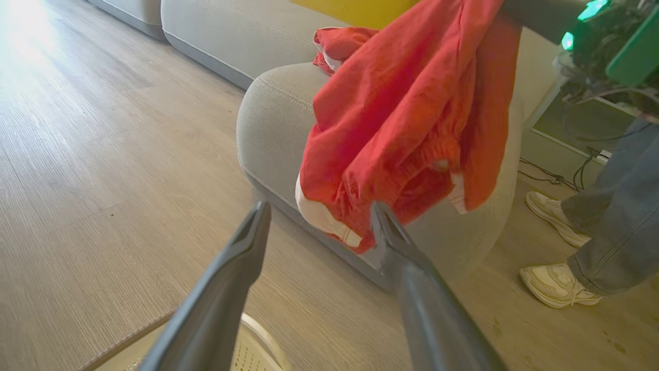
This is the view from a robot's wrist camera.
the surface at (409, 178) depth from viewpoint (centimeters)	19.2
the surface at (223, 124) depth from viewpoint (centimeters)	97.4
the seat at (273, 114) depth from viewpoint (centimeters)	50.4
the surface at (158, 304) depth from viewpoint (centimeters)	46.1
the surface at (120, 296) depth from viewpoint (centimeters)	45.4
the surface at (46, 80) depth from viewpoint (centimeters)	93.3
